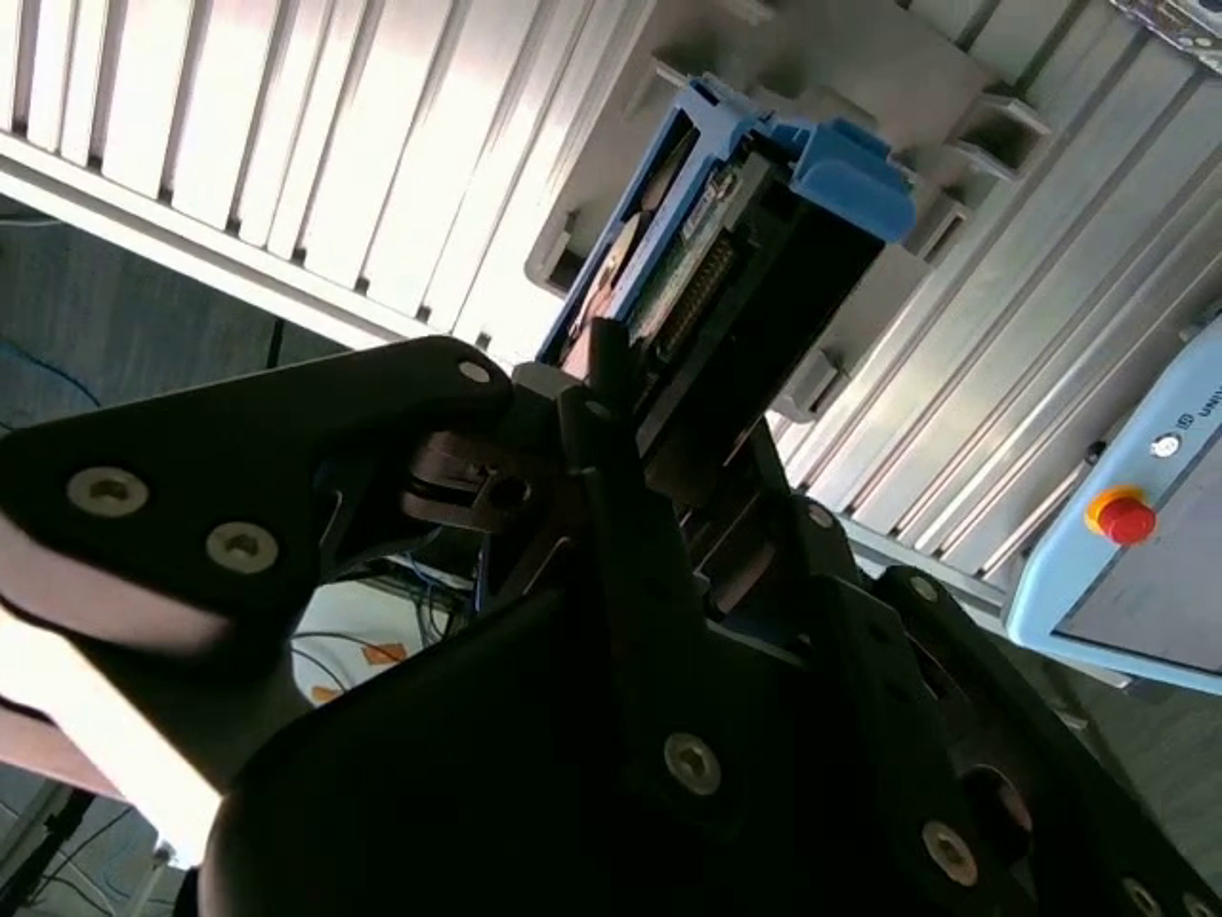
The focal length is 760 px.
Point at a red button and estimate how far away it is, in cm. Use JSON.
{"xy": [1125, 518], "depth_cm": 45.5}
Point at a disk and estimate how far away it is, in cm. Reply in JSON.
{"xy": [736, 237], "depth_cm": 12.3}
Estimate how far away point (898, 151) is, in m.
0.402
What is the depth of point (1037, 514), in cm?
52.5
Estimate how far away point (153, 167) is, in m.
0.425
